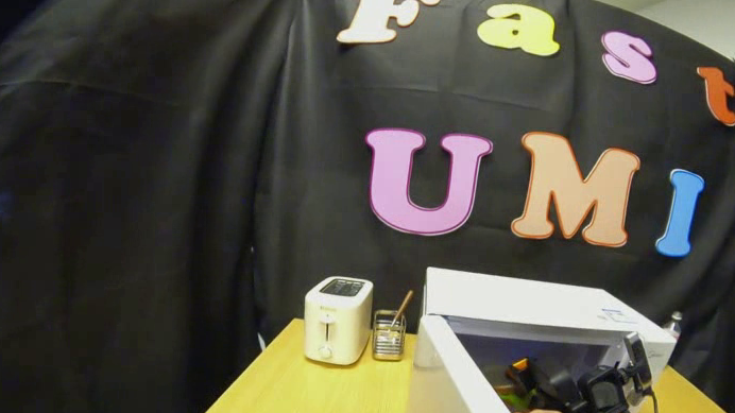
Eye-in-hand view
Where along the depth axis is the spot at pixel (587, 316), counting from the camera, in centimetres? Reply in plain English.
Maybe 38.7 cm.
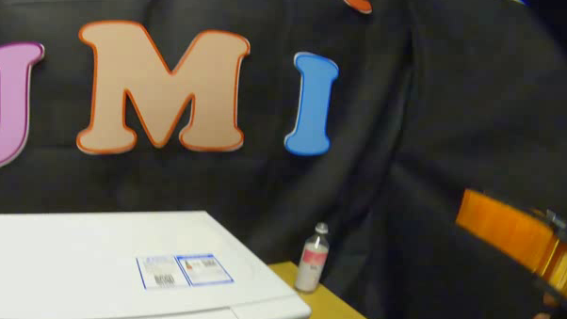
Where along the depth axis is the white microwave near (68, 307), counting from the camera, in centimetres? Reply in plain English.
Maybe 13.7 cm.
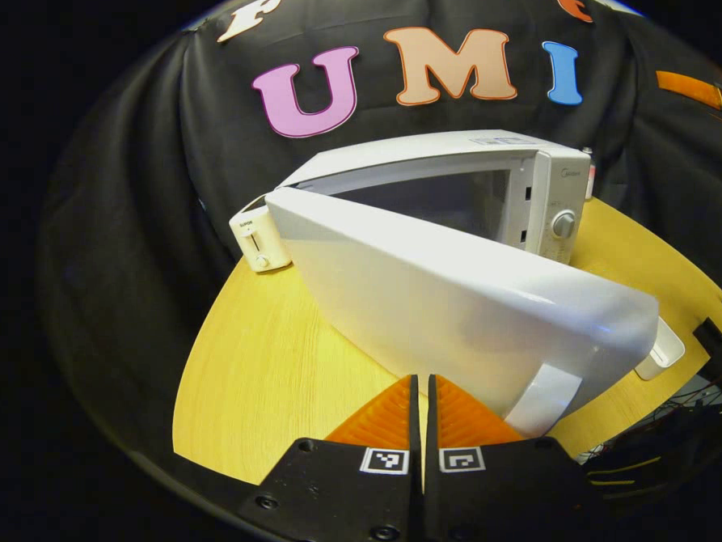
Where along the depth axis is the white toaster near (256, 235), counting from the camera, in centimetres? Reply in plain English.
Maybe 53.7 cm.
